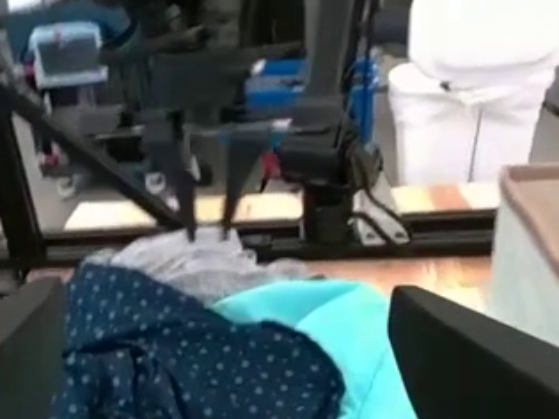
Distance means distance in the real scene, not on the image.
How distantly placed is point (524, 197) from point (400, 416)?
0.456ft

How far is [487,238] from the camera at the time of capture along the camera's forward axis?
0.662 metres

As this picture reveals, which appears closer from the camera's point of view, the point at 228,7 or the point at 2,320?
the point at 2,320

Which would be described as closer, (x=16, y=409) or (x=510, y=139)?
(x=16, y=409)

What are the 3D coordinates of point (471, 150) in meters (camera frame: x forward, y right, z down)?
(1.880, 0.569, -0.181)

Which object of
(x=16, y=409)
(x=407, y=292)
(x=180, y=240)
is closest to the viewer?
(x=16, y=409)

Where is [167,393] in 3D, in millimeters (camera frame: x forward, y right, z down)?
(325, -65, 106)

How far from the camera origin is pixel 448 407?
0.310 feet

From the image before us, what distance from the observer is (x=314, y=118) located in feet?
1.299

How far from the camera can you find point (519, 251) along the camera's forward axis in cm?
30.7

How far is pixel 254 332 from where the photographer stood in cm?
40.0

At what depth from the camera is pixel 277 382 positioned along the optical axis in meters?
0.380

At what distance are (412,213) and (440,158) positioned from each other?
1242mm

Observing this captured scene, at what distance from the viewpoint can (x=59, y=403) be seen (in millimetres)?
317

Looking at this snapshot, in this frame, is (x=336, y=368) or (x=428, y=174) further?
(x=428, y=174)

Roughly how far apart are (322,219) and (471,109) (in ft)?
4.275

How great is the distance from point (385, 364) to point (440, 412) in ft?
1.008

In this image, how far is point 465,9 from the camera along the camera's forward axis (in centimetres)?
160.4

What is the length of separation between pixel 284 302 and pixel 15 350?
0.389 meters

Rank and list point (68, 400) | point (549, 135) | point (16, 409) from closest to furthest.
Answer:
point (16, 409)
point (68, 400)
point (549, 135)

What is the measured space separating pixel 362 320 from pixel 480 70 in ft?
4.625

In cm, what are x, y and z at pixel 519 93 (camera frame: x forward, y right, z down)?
(177.3, 66.5, -33.0)

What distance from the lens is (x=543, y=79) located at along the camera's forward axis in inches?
69.87
